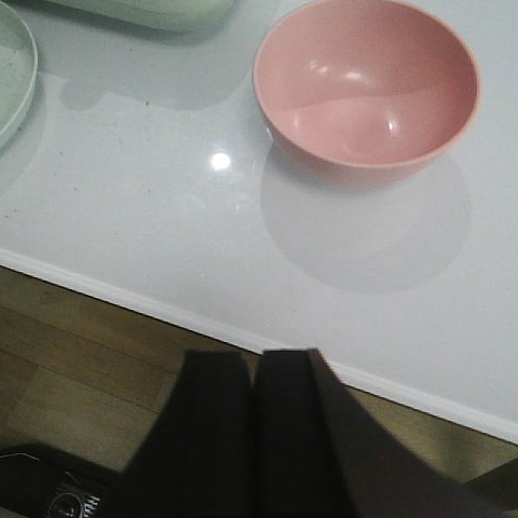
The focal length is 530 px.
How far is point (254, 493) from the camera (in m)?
0.08
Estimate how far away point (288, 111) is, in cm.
36.3
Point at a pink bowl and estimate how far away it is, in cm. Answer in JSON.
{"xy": [367, 85], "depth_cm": 37.0}
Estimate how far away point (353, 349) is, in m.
0.31
